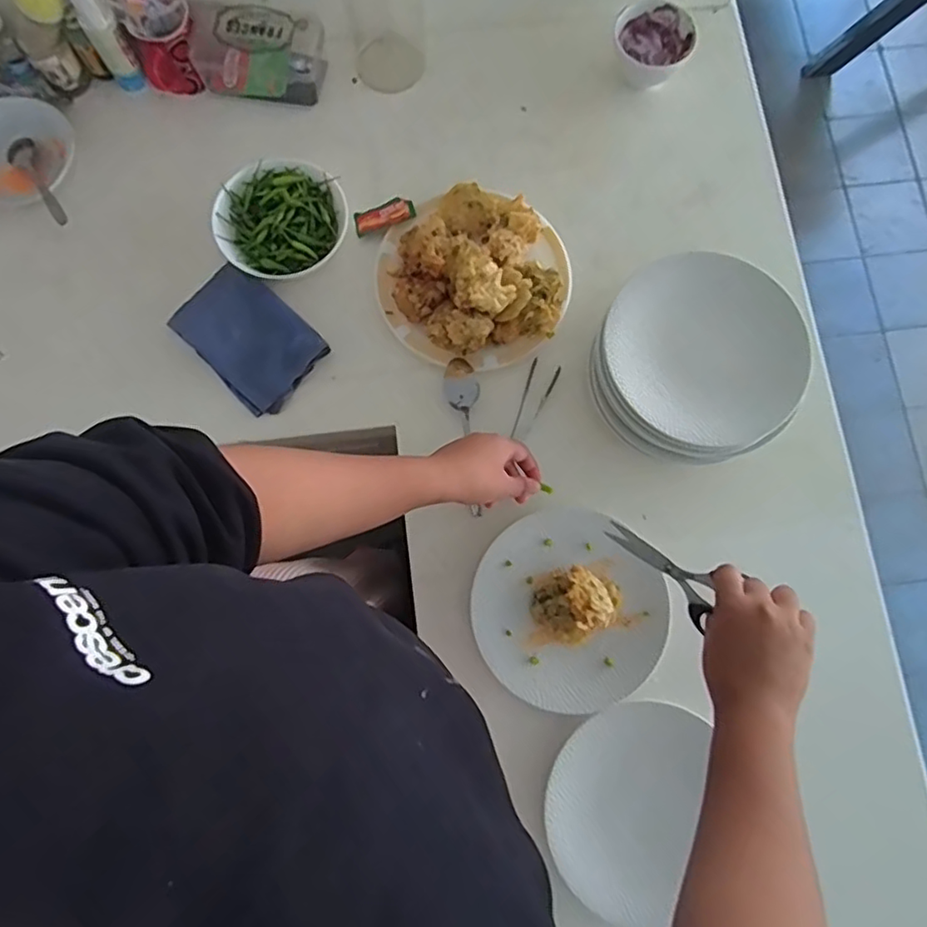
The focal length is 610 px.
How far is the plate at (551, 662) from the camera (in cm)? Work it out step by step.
Edge pixels: (570, 507), (570, 715)
Real size ≈ 21.5 cm
Size in pixels = 715 − 507 = 208 px
Depth = focal length × real size ÷ size in pixels = 610 × 21.5 ÷ 208 = 63.1 cm
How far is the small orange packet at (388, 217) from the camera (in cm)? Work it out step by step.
Edge pixels: (354, 228), (413, 205)
Real size ≈ 7.5 cm
Size in pixels = √((413 − 354)² + (228 − 205)²) = 63 px
Depth = focal length × real size ÷ size in pixels = 610 × 7.5 ÷ 63 = 72.6 cm
